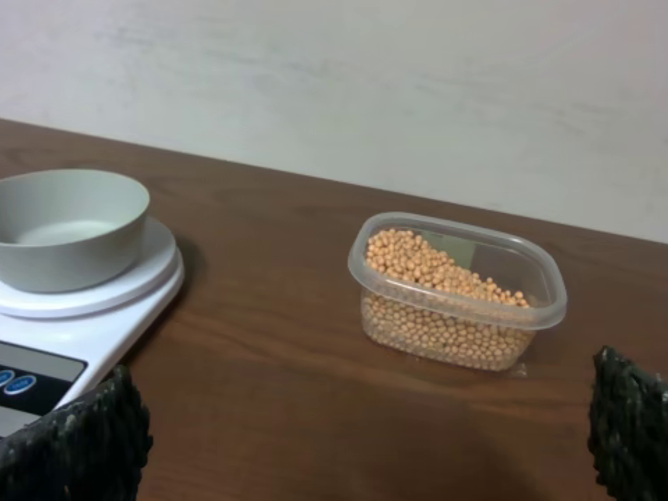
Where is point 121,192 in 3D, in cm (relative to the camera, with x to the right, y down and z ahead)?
(-17.0, -4.7, 37.0)

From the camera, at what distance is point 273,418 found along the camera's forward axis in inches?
11.45

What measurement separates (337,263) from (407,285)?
0.159 m

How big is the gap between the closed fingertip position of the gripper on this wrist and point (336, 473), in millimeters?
192

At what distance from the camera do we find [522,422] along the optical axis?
0.999 ft

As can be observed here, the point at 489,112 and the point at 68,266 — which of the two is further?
the point at 489,112

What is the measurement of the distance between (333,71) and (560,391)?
439 millimetres

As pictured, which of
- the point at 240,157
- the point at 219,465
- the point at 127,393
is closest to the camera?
the point at 127,393

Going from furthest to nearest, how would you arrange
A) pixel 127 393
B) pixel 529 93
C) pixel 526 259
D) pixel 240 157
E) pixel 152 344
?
pixel 240 157
pixel 529 93
pixel 526 259
pixel 152 344
pixel 127 393

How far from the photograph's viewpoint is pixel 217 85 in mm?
602

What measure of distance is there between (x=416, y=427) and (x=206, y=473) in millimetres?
131

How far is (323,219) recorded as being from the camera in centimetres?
52.8

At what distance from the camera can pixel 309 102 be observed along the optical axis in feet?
1.928

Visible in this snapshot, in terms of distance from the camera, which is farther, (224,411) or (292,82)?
(292,82)

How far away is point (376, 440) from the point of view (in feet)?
0.929

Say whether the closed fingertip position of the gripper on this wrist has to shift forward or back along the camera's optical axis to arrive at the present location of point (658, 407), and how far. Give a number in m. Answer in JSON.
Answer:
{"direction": "back", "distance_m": 0.024}

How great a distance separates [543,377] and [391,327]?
0.127 metres

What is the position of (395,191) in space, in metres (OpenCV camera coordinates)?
(0.086, -0.082, 0.621)

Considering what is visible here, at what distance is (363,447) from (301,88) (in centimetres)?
45.2

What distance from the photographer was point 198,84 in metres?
0.606

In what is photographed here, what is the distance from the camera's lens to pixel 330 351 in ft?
1.139

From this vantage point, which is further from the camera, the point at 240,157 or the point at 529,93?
the point at 240,157

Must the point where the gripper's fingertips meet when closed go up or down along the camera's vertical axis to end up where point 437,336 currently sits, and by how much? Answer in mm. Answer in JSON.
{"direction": "down", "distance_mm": 27}

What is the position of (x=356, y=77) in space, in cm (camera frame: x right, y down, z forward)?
(2.9, -21.6, 56.0)

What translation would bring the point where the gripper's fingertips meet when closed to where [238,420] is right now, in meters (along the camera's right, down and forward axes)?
(-0.064, 0.073, 0.192)

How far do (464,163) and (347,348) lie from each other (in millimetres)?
342

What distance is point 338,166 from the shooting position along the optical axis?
24.47 inches
